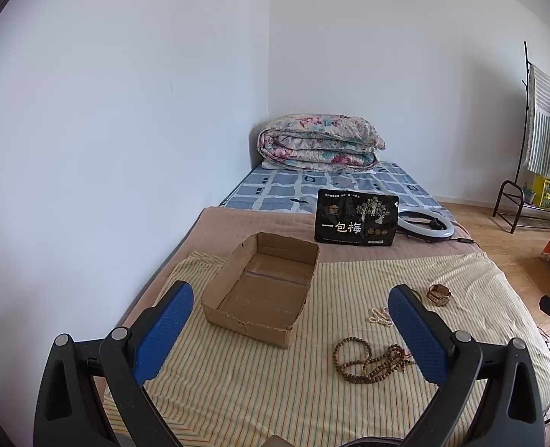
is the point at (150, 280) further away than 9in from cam yes
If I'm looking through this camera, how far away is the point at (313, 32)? 1311mm
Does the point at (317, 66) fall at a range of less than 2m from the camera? yes
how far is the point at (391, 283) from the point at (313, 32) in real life 1758mm
